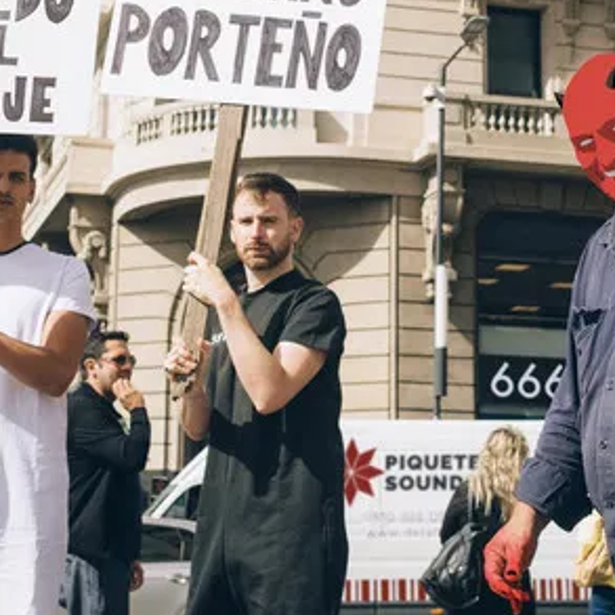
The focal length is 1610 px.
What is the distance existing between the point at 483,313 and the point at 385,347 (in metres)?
1.74

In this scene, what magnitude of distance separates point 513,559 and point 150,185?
21855mm

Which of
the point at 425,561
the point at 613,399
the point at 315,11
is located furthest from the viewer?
the point at 425,561

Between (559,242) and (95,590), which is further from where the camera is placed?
(559,242)

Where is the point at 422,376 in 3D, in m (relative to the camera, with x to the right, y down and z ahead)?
(1.74, 1.04, 24.34)

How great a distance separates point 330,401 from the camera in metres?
4.66

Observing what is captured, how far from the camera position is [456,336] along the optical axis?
80.0 ft

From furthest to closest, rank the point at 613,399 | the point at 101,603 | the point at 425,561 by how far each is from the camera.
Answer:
the point at 425,561, the point at 101,603, the point at 613,399

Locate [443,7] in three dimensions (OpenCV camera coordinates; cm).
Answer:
(215, -473, 2542)

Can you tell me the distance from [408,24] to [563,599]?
10914 millimetres

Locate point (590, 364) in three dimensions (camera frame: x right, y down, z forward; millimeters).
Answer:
(637, 127, 3644)

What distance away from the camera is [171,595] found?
15742 mm

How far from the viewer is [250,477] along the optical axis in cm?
450

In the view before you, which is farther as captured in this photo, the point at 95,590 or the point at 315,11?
the point at 95,590

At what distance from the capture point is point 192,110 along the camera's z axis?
24.8 m

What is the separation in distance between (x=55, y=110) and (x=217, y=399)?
1.25m

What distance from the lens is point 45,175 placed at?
1248 inches

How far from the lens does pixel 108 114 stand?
92.9ft

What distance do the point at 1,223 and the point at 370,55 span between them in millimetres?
1379

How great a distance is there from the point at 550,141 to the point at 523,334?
2996 mm

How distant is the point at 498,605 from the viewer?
8603 mm

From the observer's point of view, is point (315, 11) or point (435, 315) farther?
point (435, 315)

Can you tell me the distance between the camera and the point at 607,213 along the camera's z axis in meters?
25.4
